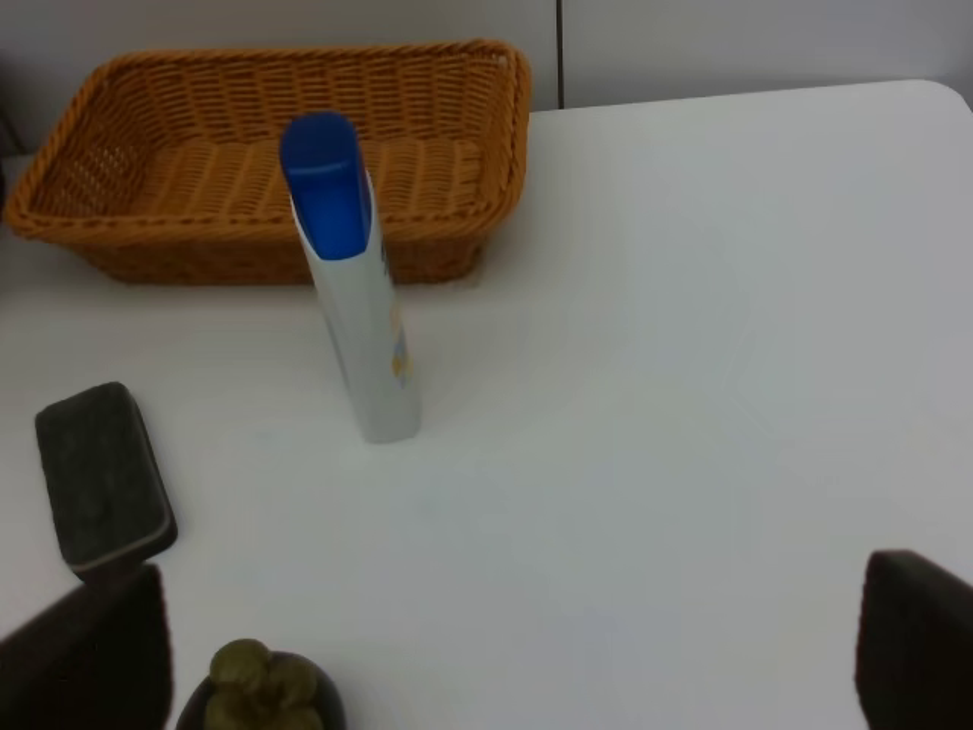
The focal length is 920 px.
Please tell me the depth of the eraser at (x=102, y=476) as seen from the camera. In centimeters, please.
44.3 cm
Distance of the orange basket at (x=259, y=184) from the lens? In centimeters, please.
62.1 cm
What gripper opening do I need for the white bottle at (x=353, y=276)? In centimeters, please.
3.2 cm
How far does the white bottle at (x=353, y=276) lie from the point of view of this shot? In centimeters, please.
37.9 cm
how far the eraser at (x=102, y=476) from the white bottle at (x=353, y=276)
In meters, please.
0.168 m
